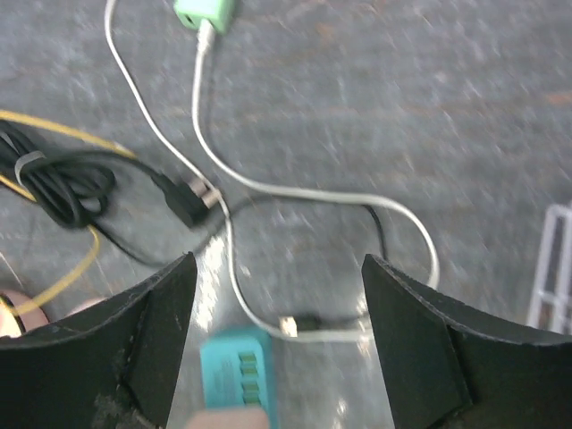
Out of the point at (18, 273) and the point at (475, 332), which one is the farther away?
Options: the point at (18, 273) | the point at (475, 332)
the point at (18, 273)
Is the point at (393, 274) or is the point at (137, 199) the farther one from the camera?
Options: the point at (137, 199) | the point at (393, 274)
the point at (137, 199)
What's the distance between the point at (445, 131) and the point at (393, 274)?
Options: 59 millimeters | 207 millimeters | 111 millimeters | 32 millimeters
207 millimeters
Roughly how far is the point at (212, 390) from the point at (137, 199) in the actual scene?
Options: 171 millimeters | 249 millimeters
171 millimeters
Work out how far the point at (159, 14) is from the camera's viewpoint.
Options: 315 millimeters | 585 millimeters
315 millimeters
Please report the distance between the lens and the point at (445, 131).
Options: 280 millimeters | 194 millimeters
280 millimeters
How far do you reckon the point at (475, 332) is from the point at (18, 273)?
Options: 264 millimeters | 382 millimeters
382 millimeters
